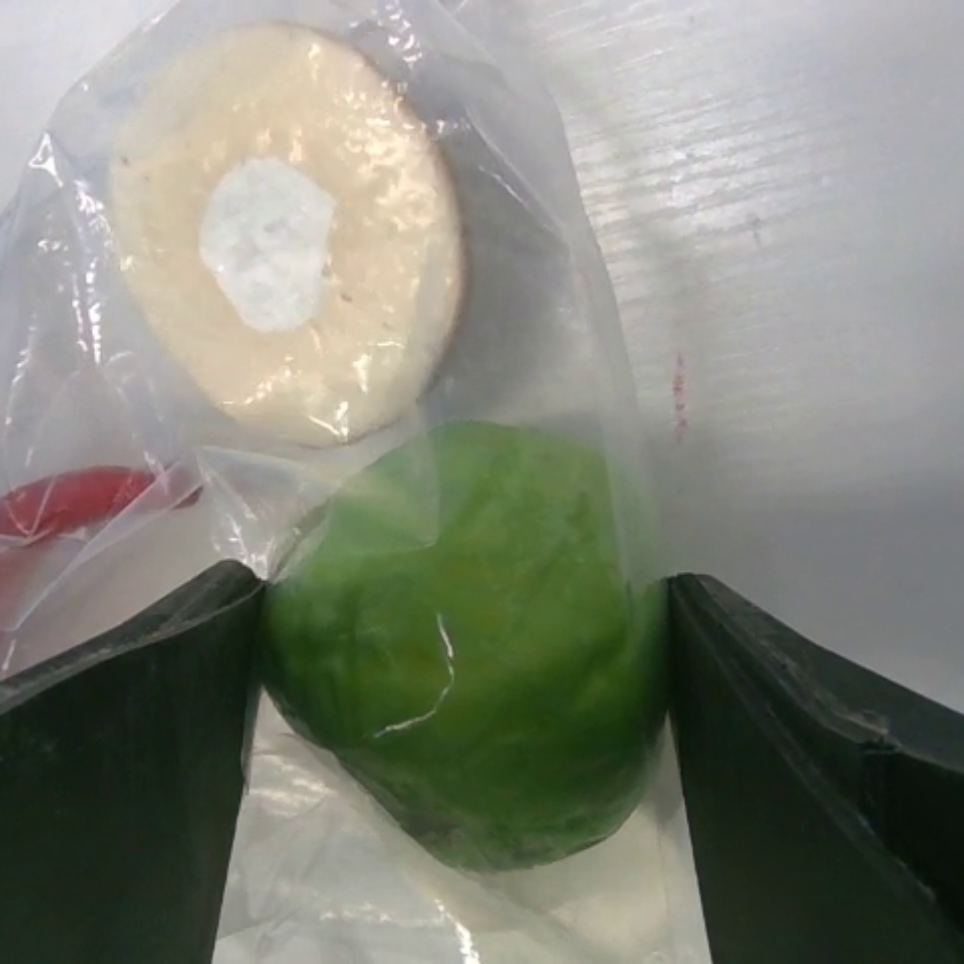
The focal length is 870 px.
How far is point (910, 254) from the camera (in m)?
0.152
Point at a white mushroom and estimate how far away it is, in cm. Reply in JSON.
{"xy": [288, 225], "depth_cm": 16.5}
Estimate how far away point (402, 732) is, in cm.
11.4
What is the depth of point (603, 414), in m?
0.176
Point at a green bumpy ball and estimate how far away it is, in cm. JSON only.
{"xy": [464, 631], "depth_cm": 11.3}
